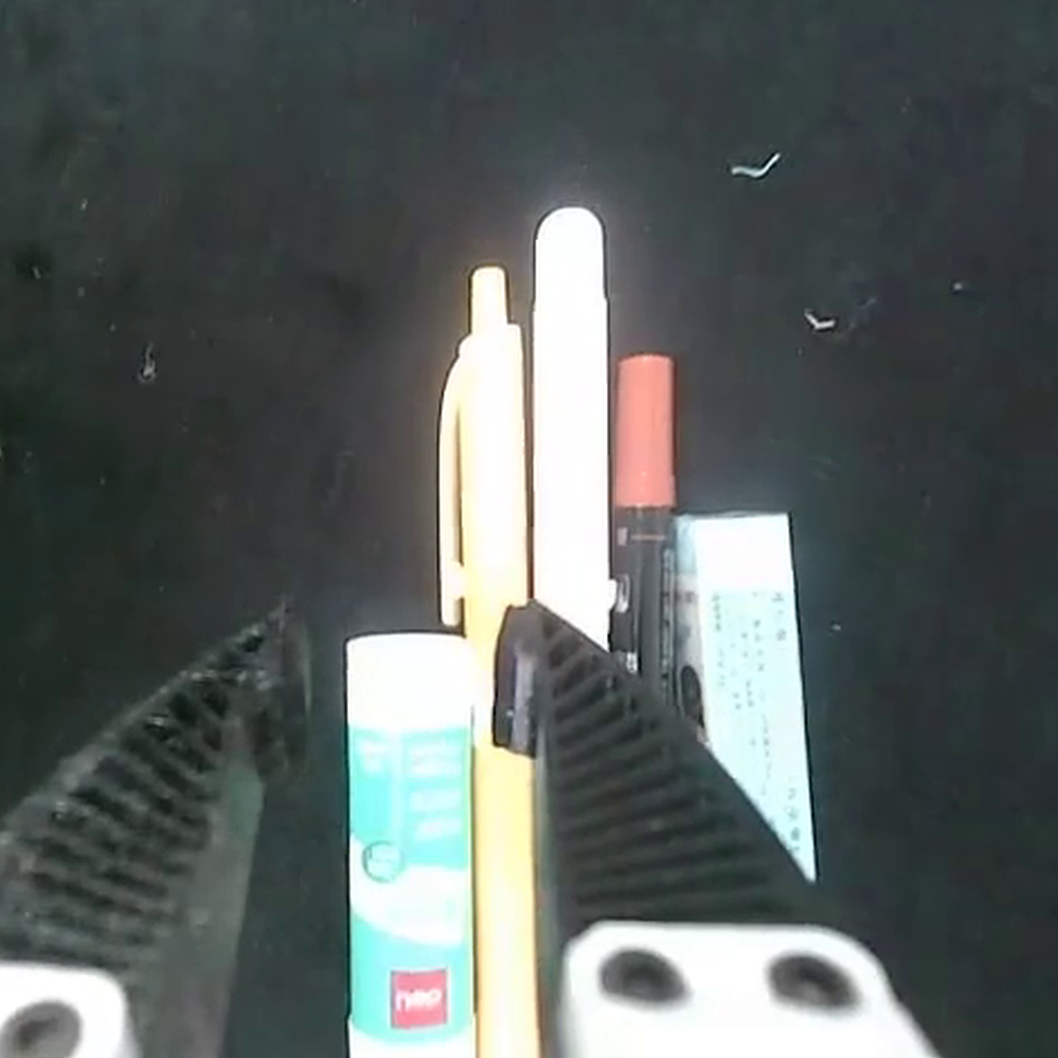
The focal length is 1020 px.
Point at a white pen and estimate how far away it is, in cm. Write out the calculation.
Pixel: (570, 418)
Opposite edges: (532, 427), (608, 427)
Size in the image = 608 − 532 = 76 px
Actual size ≈ 1.3 cm
Depth = focal length × actual size ÷ size in the image = 1020 × 1.3 ÷ 76 = 17.4 cm
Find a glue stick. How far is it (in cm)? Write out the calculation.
Pixel: (411, 864)
Opposite edges: (348, 848), (469, 848)
Size in the image = 469 − 348 = 121 px
Actual size ≈ 1.9 cm
Depth = focal length × actual size ÷ size in the image = 1020 × 1.9 ÷ 121 = 16.0 cm
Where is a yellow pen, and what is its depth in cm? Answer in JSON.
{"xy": [480, 550], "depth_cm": 17.3}
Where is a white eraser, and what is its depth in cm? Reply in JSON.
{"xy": [740, 664], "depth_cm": 17.0}
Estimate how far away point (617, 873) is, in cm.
9.0
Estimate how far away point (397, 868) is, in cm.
15.6
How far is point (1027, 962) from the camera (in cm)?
18.4
